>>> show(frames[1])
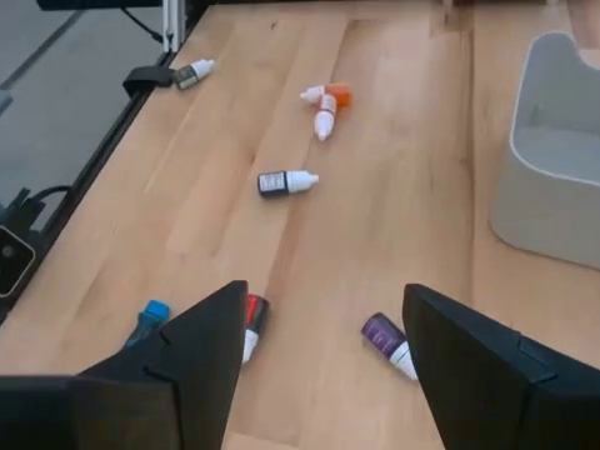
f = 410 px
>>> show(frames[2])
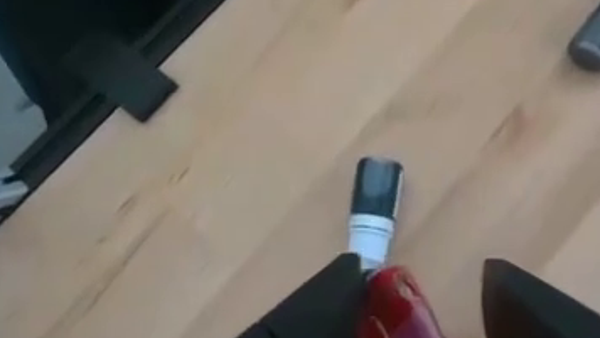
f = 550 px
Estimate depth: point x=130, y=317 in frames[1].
0.291 m.
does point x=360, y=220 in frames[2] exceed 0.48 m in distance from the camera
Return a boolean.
False
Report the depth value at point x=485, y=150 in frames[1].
0.335 m.
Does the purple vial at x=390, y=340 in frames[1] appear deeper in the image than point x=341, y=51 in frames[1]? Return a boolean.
False
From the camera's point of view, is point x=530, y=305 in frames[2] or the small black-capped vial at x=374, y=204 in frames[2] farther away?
The small black-capped vial at x=374, y=204 in frames[2].
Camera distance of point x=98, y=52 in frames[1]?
2.071 m.
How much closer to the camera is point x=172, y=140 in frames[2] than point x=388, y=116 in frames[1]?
0.113 m.
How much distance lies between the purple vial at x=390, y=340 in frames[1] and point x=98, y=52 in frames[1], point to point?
2.338 m.
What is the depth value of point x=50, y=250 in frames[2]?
0.259 m.
